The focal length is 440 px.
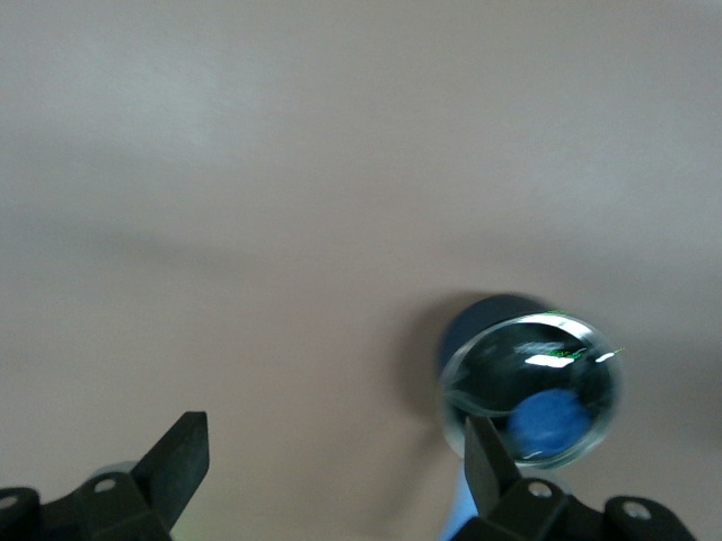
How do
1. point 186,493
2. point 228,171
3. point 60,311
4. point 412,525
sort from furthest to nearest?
point 412,525 > point 60,311 > point 228,171 > point 186,493

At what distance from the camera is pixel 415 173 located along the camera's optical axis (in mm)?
461

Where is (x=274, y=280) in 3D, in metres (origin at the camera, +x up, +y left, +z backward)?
(-0.005, 0.101, -0.490)

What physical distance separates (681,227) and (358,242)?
35.1 cm

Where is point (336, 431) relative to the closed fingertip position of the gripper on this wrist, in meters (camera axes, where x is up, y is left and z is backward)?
(-0.128, 0.024, -0.369)

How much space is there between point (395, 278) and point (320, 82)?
0.719 ft

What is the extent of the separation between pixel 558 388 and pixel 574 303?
0.327ft

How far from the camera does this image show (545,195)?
1.523 feet

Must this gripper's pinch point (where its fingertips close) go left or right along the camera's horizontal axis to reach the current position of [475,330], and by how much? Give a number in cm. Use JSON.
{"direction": "right", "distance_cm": 11.6}

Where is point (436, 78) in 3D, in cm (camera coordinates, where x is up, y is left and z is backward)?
(19.9, -7.2, -43.9)

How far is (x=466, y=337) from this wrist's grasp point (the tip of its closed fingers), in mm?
276

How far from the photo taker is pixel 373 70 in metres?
0.438

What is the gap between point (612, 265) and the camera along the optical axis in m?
0.480

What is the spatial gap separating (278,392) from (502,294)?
285 millimetres

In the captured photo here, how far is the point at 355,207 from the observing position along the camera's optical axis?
0.471m

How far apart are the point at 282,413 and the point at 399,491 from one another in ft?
0.596

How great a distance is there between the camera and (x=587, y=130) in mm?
448

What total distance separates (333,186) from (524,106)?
0.696 feet

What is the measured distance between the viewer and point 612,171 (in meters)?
0.457

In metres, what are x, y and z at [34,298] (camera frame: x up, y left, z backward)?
(-0.026, 0.380, -0.498)

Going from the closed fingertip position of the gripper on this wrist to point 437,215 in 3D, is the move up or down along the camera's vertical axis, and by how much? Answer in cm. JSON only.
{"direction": "up", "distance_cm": 12.6}

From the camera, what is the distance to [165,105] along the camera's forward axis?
449 mm

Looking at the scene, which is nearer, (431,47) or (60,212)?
(431,47)

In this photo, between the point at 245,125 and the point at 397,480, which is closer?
the point at 245,125

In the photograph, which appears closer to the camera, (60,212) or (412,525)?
(60,212)

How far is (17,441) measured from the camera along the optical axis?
542mm

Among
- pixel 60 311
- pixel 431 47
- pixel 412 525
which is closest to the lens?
pixel 431 47
